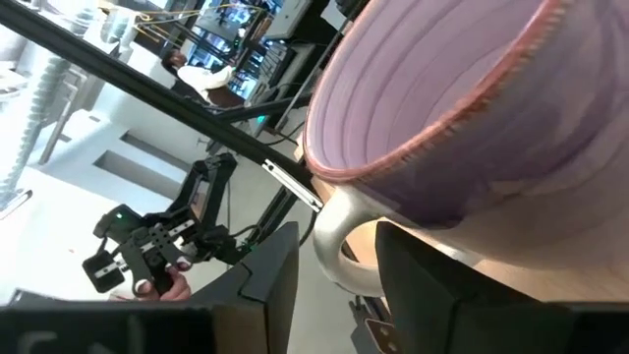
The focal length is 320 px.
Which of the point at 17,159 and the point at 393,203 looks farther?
the point at 17,159

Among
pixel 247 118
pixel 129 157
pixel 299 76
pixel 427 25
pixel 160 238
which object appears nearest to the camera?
pixel 427 25

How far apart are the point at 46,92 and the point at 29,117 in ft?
1.01

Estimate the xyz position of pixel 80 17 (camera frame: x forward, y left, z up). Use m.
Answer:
(3.392, 2.507, 1.742)

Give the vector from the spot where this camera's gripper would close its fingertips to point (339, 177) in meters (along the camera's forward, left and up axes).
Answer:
(-0.029, 0.004, 0.019)

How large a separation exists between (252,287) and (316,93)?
0.08 m

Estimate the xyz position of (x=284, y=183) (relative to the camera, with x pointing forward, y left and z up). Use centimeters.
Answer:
(62.2, 5.5, -0.9)

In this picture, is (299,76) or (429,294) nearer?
(429,294)

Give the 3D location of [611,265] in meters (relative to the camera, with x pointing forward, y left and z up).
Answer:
(0.106, -0.100, -0.029)

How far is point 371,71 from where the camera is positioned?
13.0 cm

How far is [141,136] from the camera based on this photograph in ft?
15.79

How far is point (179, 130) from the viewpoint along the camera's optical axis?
185.61 inches

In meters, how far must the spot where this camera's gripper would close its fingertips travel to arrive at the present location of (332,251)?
0.007

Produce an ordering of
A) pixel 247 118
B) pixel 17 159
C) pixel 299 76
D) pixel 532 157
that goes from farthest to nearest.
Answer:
pixel 17 159 > pixel 299 76 > pixel 247 118 > pixel 532 157

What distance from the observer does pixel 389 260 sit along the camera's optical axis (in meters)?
0.09

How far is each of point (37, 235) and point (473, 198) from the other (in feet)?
16.25

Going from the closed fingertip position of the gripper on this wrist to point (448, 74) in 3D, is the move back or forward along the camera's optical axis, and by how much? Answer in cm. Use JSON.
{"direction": "forward", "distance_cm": 2.1}

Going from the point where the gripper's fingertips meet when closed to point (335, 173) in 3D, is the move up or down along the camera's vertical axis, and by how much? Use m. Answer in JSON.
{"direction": "up", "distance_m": 0.020}

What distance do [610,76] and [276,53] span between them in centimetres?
120.6

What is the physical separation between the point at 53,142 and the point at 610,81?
196.37 inches

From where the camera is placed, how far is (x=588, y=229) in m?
0.09

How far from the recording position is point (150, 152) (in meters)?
4.74

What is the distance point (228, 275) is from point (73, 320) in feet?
0.11

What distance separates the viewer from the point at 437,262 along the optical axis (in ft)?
0.25

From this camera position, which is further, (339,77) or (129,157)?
(129,157)

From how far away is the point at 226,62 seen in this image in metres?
3.51

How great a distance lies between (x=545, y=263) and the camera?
0.331 ft
